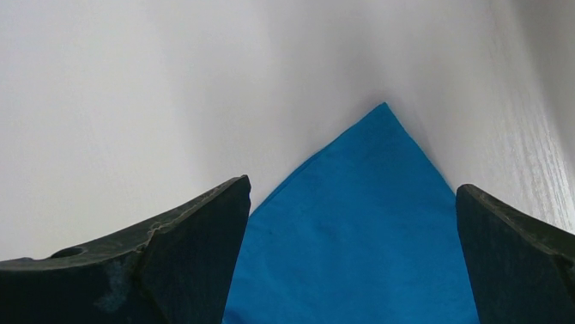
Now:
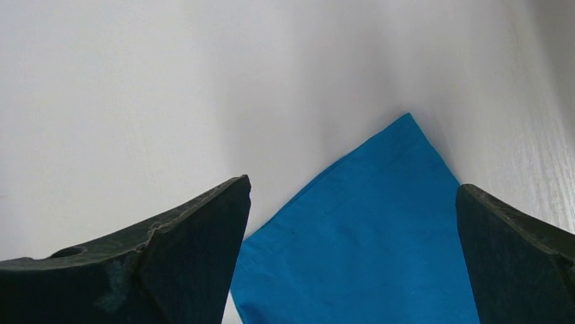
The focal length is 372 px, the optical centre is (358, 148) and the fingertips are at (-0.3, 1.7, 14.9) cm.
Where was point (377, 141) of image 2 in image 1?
[353, 134]
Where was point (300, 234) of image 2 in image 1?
[278, 234]
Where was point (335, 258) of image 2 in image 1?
[316, 257]
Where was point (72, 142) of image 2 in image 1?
[29, 144]
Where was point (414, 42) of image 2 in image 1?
[389, 27]
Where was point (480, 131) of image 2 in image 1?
[459, 119]
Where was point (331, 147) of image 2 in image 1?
[305, 142]
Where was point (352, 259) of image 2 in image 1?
[333, 258]
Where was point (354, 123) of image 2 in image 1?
[329, 115]
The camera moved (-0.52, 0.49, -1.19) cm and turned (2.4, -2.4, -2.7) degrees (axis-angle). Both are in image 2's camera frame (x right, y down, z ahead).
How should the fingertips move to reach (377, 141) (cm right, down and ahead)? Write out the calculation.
Same point in image 1: (353, 134)
Lens distortion: small
With the camera's turn undone = (353, 134) rotated by (-2.4, 2.4, 2.7) degrees = (369, 150)
Shift in y = 150 - 141 = 9 px, too small to triangulate
Depth ≈ 22.3 cm
Right of the camera = (x - centre x) · depth / focal length = (377 - 358) · 22.3 / 372 = 1.1 cm
Down from the camera = (y - centre y) · depth / focal length = (141 - 148) · 22.3 / 372 = -0.4 cm
Offset = (right, down, depth) - fingertips = (1.1, -0.4, 22.3) - (-0.3, 1.7, 14.9) = (1.4, -2.1, 7.4) cm
Between the fingers? no
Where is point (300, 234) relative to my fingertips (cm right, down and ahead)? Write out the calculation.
Same point in image 1: (278, 234)
Lens distortion: small
With the camera's turn undone = (278, 234) rotated by (-2.4, 2.4, 2.7) degrees = (289, 246)
Shift in y = 246 - 234 = 12 px
Pixels from centre = 246 - 148 = 98 px
Depth = (focal length · move down - pixels from centre · move ahead) / shift = (372 · 0.49 - 98 · (-1.19)) / 12 = (182.28 - (-116.62)) / 12 = 298.9 / 12 = 24.9 cm
Right of the camera = (x - centre x) · depth / focal length = (300 - 358) · 24.9 / 372 = -3.9 cm
Down from the camera = (y - centre y) · depth / focal length = (234 - 148) · 24.9 / 372 = 5.8 cm
Offset = (right, down, depth) - fingertips = (-3.9, 5.8, 24.9) - (-0.3, 1.7, 14.9) = (-3.6, 4.1, 10.0) cm
Between the fingers? no
